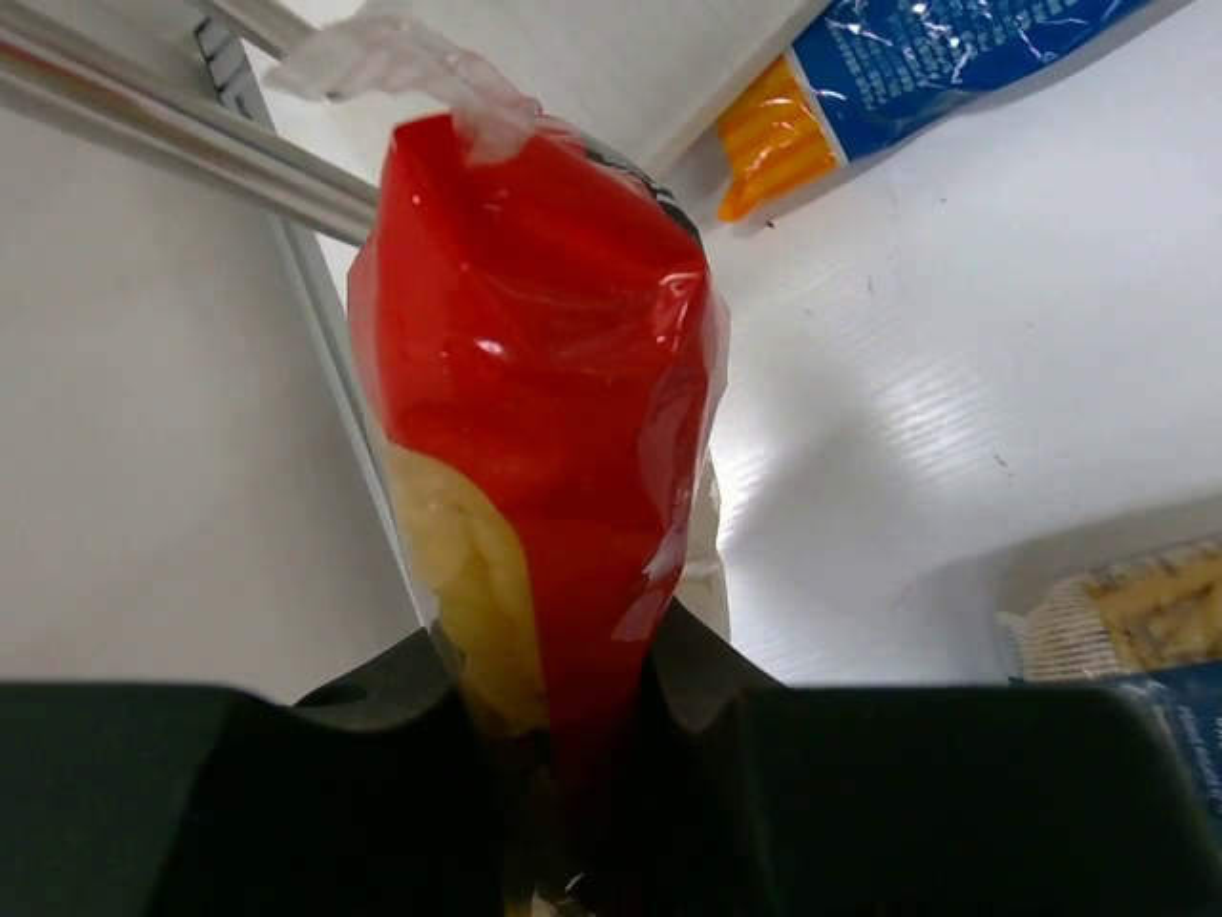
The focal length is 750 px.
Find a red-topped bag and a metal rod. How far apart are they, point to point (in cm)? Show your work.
Red-topped bag: at (537, 316), depth ≈ 7.3 cm
Metal rod: at (79, 86), depth ≈ 18.5 cm
Gap across the image ≈ 14.8 cm
Depth gap = 18.5 - 7.3 = 11.2 cm
Total distance = sqrt(gap across the image^2 + depth gap^2) = sqrt(14.8^2 + 11.2^2) = 18.6 cm
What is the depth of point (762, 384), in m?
0.383
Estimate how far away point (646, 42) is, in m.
0.339
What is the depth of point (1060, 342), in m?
0.330
